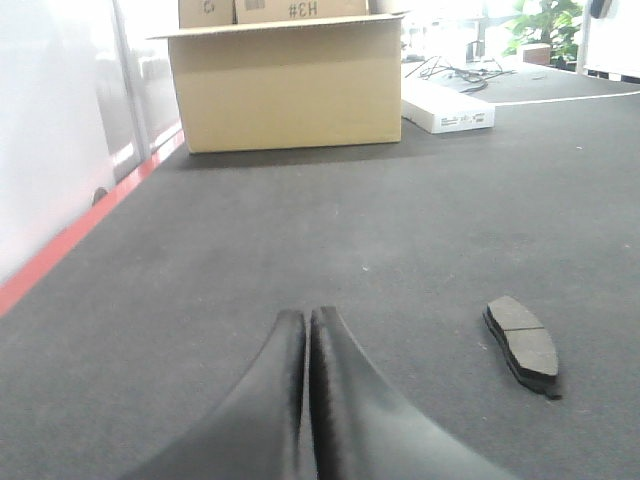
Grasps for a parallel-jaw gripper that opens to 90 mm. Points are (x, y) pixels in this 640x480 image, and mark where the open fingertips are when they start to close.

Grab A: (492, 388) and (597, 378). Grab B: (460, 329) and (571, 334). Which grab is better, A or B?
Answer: B

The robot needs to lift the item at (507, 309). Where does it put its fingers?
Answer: [[484, 343], [558, 340]]

